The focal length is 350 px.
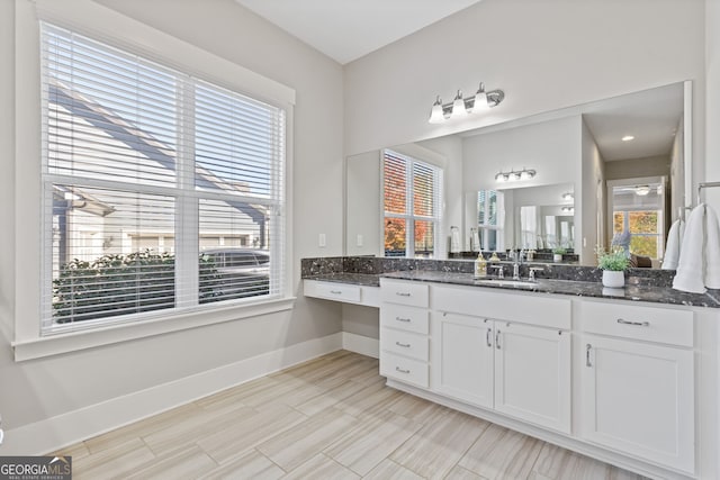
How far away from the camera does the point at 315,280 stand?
3.18 meters

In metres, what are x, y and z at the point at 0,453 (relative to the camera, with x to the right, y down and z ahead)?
(-1.76, 1.05, 1.73)

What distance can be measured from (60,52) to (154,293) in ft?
4.75

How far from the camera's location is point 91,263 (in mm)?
2018

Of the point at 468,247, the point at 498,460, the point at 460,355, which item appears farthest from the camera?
the point at 468,247

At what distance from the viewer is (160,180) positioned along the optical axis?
230 centimetres

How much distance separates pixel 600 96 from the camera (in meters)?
2.21

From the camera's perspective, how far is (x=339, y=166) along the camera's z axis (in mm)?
3578

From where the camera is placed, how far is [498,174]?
107 inches

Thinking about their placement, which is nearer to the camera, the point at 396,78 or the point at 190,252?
the point at 190,252

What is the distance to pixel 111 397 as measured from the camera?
209 centimetres

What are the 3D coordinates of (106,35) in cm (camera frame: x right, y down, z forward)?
(-147, -119, 204)

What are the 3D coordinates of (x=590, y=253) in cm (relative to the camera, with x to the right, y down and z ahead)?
(148, 9, 226)

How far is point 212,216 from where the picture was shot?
2576mm

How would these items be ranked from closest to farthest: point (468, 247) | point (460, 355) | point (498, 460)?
point (498, 460), point (460, 355), point (468, 247)

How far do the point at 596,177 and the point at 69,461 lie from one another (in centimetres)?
343

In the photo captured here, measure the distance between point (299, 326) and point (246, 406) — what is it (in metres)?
0.92

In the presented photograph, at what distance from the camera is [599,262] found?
2.21m

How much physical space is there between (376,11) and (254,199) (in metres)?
1.78

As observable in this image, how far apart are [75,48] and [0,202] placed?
929 mm

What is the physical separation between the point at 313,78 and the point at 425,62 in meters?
1.05

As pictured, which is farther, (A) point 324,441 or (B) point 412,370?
(B) point 412,370
